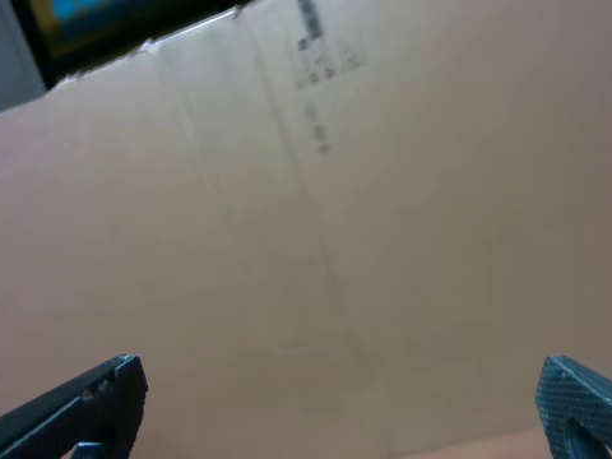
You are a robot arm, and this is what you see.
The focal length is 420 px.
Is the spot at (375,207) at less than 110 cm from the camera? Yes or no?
yes

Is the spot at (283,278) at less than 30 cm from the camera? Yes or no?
no

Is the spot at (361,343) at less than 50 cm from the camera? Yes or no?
no

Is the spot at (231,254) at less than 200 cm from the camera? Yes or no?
yes

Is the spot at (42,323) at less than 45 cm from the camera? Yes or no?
no

